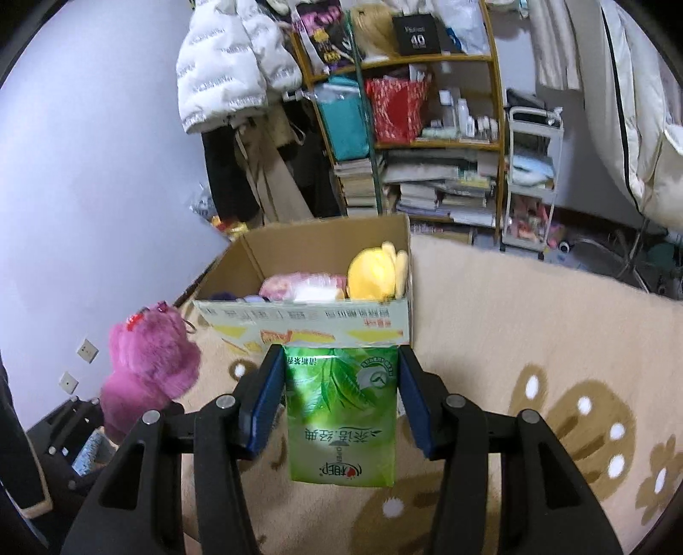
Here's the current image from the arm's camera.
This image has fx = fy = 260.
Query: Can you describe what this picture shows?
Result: A black two-fingered gripper holds a green packet in front of an open cardboard box of soft items on a beige patterned surface, with cluttered shelves and hanging clothes behind.
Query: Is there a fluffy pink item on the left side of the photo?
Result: Yes, there is a fluffy pink item on the left.
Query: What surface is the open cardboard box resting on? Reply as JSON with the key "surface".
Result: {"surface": "beige fabric with brown patterns"}
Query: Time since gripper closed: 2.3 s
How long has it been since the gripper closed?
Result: 2.3 s
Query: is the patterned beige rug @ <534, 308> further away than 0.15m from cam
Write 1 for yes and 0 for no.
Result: 1
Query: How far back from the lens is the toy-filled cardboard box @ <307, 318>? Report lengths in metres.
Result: 0.24m
